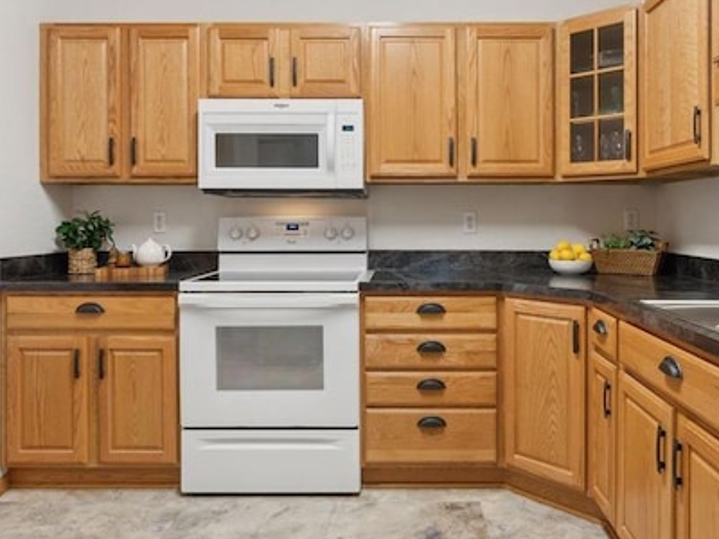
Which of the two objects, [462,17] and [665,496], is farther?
[462,17]

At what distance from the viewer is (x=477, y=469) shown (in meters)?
2.61

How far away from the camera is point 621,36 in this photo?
2410mm

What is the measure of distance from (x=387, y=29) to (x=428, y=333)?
143cm

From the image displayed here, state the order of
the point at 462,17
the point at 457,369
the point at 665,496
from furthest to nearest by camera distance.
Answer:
the point at 462,17 > the point at 457,369 > the point at 665,496

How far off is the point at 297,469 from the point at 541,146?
1821 millimetres

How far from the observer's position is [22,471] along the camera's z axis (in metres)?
2.75

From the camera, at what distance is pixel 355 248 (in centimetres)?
307

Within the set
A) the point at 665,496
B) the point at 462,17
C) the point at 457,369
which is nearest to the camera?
the point at 665,496

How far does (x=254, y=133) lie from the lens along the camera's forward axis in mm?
2729

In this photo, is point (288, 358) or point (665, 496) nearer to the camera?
point (665, 496)

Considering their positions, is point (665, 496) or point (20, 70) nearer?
point (665, 496)

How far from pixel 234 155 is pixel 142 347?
937 millimetres

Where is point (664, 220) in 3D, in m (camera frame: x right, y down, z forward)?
(1.57, -0.26, 2.93)

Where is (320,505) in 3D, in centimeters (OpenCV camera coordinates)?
(-15, 96, 250)

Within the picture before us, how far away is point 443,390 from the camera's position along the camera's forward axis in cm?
254

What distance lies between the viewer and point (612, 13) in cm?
243

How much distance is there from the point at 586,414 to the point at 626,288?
512 mm

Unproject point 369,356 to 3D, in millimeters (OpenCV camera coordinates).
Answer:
(48, 369, 2555)

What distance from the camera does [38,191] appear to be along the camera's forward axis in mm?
2898

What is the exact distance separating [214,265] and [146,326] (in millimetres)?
636

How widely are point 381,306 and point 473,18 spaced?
1.63 m

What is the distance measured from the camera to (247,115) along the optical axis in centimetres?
272
